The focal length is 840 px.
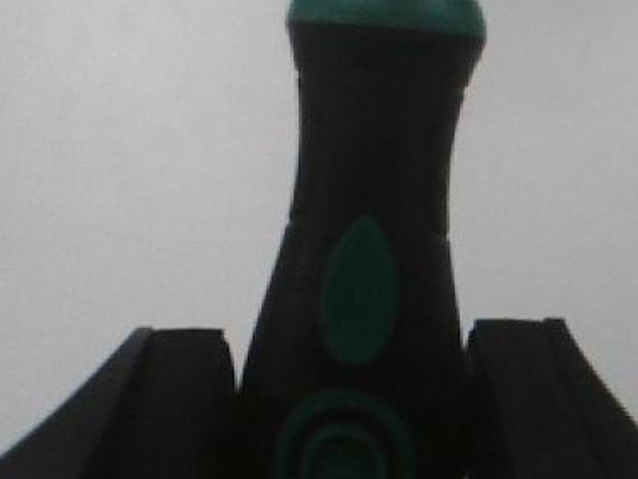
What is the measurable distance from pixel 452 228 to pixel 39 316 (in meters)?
0.16

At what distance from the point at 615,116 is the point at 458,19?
278 mm

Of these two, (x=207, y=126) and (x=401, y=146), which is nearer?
(x=401, y=146)

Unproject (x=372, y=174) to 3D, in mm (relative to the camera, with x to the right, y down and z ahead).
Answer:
(6, -8, 98)

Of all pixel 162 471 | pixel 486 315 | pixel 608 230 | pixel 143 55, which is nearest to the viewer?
pixel 162 471

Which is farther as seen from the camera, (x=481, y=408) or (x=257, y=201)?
(x=257, y=201)

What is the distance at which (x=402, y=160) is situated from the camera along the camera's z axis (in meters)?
0.10

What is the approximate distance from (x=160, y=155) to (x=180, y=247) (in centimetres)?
4.1

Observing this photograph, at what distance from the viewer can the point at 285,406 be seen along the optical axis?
0.321ft

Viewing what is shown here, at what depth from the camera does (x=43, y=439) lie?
0.280 ft

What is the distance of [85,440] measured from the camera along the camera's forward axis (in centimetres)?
8.3

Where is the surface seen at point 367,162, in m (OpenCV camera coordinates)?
(0.006, -0.009, 0.098)

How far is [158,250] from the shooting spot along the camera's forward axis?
1.109ft

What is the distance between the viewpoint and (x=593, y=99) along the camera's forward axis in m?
0.35

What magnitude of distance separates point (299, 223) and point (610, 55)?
296mm

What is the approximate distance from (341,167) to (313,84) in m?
0.01

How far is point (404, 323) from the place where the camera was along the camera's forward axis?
0.323 ft

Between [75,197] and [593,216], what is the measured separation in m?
0.21

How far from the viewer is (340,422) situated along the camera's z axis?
0.10 metres

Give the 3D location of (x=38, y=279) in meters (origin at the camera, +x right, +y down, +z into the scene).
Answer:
(-0.110, 0.015, 0.337)

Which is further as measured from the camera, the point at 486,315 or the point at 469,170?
the point at 469,170

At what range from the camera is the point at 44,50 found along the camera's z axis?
14.26 inches

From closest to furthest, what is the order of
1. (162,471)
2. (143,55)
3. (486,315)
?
(162,471), (486,315), (143,55)
